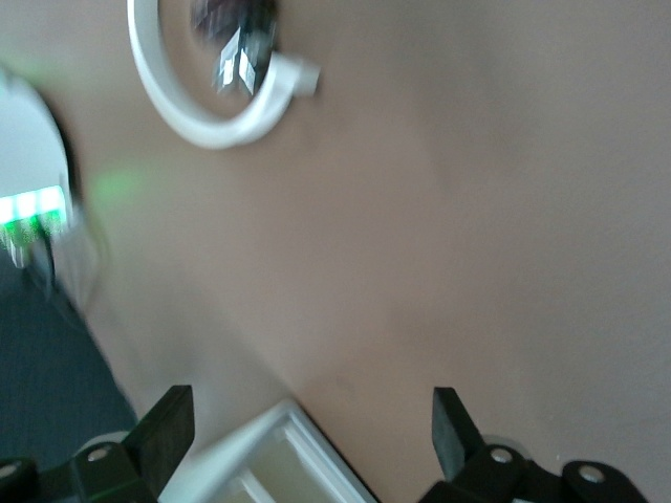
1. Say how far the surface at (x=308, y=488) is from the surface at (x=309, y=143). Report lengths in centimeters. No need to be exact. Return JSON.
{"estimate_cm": 35}
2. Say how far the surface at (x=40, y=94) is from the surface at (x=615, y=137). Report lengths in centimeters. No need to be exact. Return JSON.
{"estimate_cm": 58}
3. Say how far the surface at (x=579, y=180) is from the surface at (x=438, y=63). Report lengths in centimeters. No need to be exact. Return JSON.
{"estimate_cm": 11}
